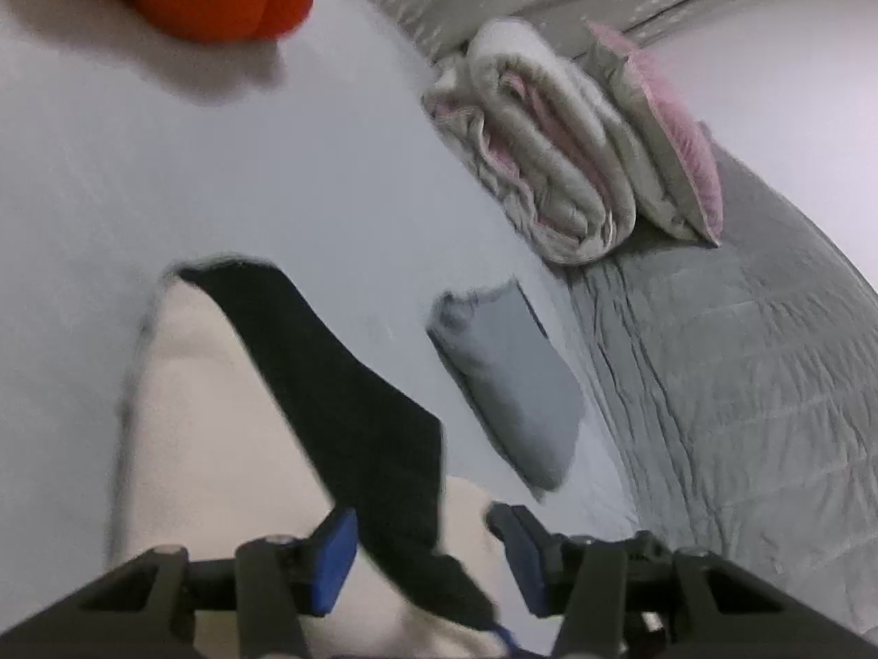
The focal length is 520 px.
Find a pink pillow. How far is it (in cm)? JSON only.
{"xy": [675, 139], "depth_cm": 86.5}
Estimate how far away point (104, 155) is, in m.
0.221
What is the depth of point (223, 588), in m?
0.090
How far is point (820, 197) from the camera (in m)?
1.024
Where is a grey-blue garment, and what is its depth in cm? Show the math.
Location: (529, 398)
Endpoints: (465, 295), (571, 464)
Size in the image = sqrt((571 - 465)^2 + (464 - 295)^2) = 199 px
True size: about 19.8 cm
Depth = focal length * true size / size in the image = 520 * 19.8 / 199 = 51.7 cm
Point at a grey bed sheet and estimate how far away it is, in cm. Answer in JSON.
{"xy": [782, 430], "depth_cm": 73.4}
